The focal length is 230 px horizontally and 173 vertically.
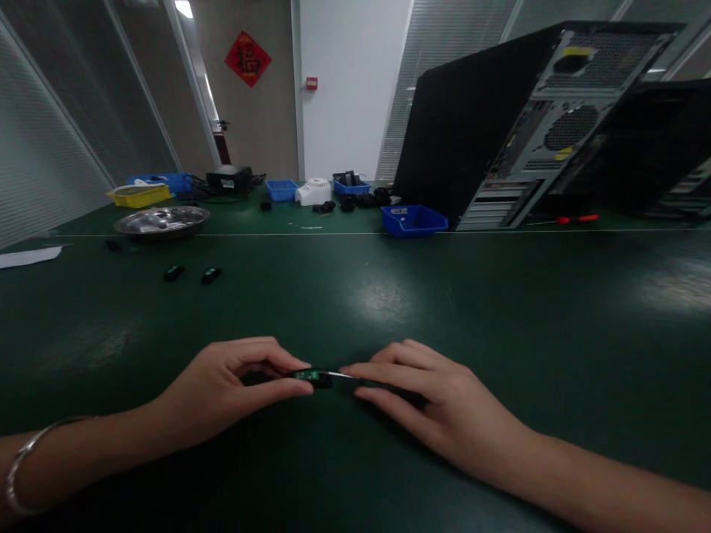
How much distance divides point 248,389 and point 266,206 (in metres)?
0.644

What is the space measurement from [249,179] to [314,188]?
1.106 ft

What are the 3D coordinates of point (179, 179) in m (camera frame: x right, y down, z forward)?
(-0.672, -0.443, 0.757)

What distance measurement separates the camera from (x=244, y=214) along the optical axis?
632mm

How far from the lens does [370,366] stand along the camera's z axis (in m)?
0.209

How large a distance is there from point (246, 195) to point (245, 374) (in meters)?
0.788

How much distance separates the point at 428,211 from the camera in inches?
24.55

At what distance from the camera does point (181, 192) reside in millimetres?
720

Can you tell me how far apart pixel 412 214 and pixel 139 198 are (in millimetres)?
821

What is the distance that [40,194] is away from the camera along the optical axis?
1.221 metres

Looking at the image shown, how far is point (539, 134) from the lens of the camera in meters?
0.460

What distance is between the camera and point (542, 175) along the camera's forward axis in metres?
0.543

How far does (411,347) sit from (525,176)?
55.2 centimetres

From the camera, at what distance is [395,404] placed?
200 mm

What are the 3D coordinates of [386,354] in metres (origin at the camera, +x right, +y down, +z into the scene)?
(0.026, 0.107, 0.225)

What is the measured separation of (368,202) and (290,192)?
0.264 metres

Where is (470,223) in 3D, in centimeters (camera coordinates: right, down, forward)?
(27.6, -14.3, 61.4)

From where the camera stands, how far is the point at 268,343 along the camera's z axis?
0.652 feet
